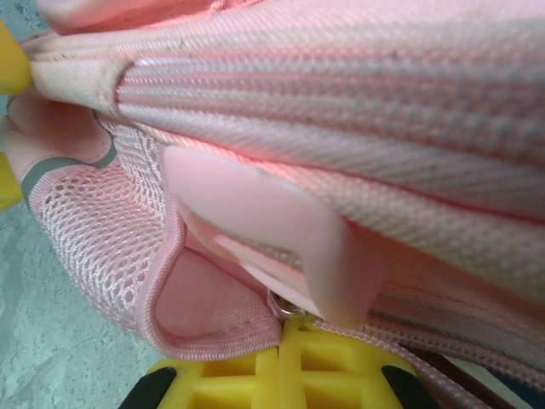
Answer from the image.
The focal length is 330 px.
**Camera distance of pixel (x=353, y=129)? Round it. Say it as you would aloud.**
Five centimetres.

**Pixel (x=399, y=197) is less than 8 centimetres from camera, true? Write 1 for yes and 0 for no.**
1

**From this vantage point, how far off is pixel (x=256, y=247)? Round it. Say it as you would aloud.**
Six centimetres.

**Pixel (x=42, y=278) closer than pixel (x=123, y=81)? Write 1 for yes and 0 for no.**
0

